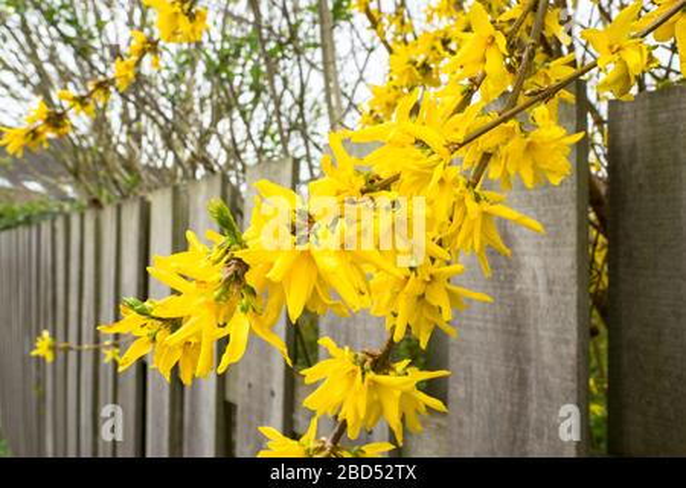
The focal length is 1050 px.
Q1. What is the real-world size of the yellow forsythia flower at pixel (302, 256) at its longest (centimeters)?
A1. 3.8 cm.

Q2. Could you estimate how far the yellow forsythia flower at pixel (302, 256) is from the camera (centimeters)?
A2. 27.2 cm.

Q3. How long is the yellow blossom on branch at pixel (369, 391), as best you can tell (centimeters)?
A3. 4.6 cm.

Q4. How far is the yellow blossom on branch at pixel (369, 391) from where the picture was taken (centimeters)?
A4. 32.3 cm.

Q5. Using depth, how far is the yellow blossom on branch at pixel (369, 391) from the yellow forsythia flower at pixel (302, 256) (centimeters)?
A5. 6.8 cm.

